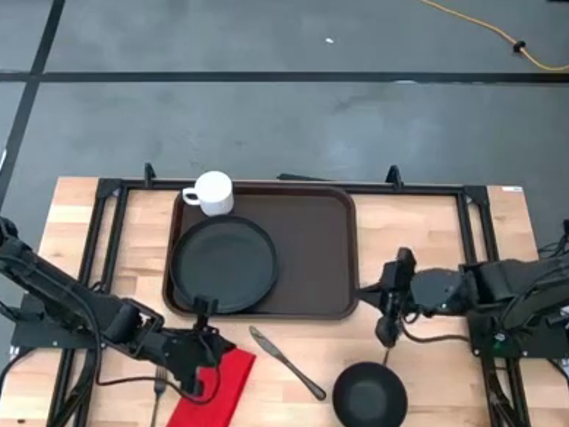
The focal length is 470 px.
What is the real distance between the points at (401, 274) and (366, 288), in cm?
10.9
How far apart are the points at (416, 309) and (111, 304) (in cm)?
49.7
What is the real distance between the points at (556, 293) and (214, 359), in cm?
62.5
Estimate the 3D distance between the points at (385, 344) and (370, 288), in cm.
11.1
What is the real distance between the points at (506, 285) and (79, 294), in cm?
65.2
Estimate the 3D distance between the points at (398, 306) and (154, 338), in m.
0.41
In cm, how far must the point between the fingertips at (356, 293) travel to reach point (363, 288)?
2.1
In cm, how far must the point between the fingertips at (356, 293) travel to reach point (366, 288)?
2.7
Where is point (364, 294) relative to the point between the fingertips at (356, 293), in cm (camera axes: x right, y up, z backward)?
1.2, -0.1, 2.6
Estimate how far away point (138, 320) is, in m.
0.75
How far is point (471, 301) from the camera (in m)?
0.71
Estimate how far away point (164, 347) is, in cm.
70.0
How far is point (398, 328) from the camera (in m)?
0.80
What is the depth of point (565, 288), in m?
0.83
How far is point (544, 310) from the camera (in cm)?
86.4
